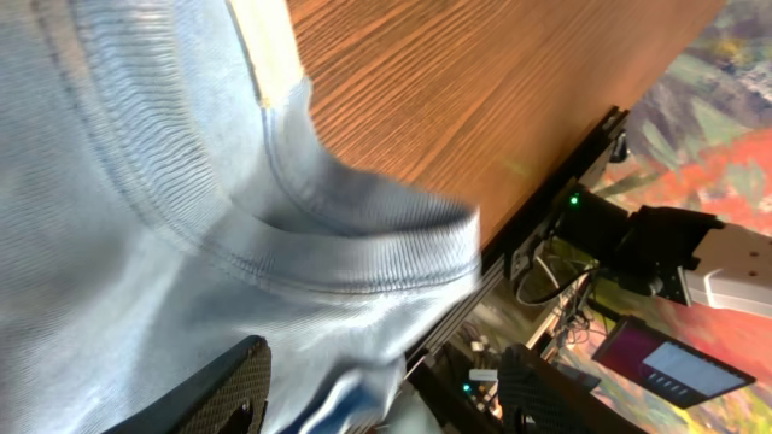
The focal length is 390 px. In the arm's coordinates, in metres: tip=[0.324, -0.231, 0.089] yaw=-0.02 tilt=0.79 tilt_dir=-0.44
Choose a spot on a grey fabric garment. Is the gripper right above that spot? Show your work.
Grey fabric garment: pixel (197, 236)
Going straight down, the gripper lands at: (225, 192)
Error right in the picture ≈ -0.016 m
Error up in the picture ≈ -0.011 m
Picture right, in the arm's axes = (cos(yaw), sin(yaw)) = (cos(-0.02), sin(-0.02)) = (1.000, -0.020)
Picture up, in the arm's axes = (-sin(yaw), cos(yaw)) = (0.020, 1.000)
Move = error right · picture right + error up · picture up = -0.016 · (1.000, -0.020) + (-0.011) · (0.020, 1.000) = (-0.016, -0.011) m
Target = tip + move = (0.324, -0.231) + (-0.016, -0.011) = (0.308, -0.242) m
Distance to move = √((-0.016)² + (-0.011)²) = 0.019 m
Lined up (within 0.02 m)? 0.019 < 0.02, so yes
